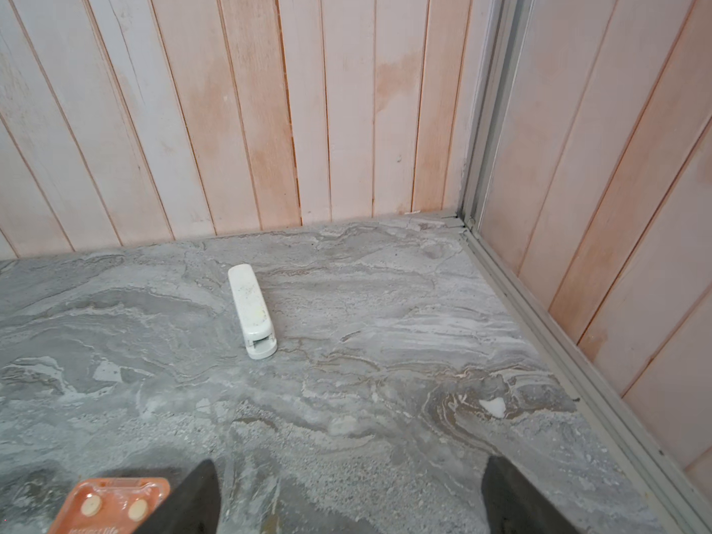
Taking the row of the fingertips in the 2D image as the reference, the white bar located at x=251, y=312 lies above it.
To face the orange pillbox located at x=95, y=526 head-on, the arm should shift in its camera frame down.
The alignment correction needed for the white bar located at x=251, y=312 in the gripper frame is 10.7 centimetres left and 8.6 centimetres down.
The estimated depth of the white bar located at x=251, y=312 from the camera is 34.0 centimetres.
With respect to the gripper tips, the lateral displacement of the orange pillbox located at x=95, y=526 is 17.2 centimetres left.
